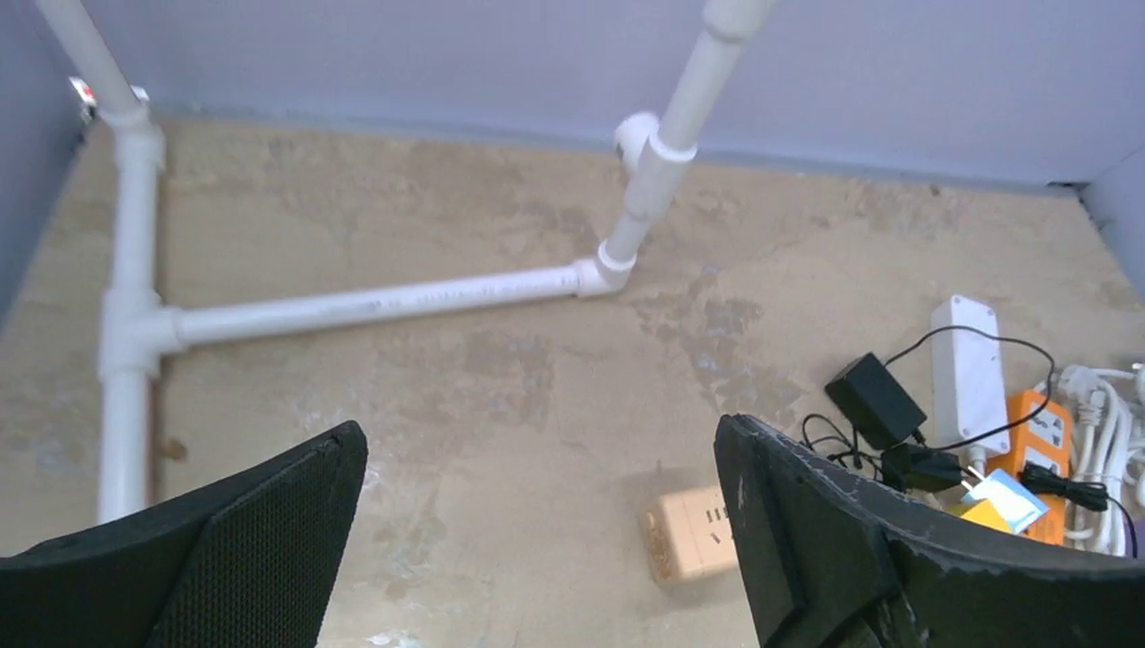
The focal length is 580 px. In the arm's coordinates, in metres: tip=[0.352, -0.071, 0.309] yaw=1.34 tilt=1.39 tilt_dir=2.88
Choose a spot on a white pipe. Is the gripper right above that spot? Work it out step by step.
White pipe: pixel (392, 293)
Where the gripper would land: (490, 584)
Error right in the picture: about -0.093 m
Error up in the picture: about 0.201 m
Picture right, in the arm's axes = (cos(yaw), sin(yaw)) = (cos(1.34), sin(1.34)) = (0.229, 0.973)
Picture up, in the arm's axes = (-sin(yaw), cos(yaw)) = (-0.973, 0.229)
Move = error right * picture right + error up * picture up = -0.093 * (0.229, 0.973) + 0.201 * (-0.973, 0.229) = (-0.217, -0.044) m
New position = tip + move = (0.352, -0.071) + (-0.217, -0.044) = (0.135, -0.115) m
Distance to move = sqrt((-0.217)^2 + (-0.044)^2) = 0.221 m
Lined up (within 0.02 m)? 0.221 >= 0.02, so no
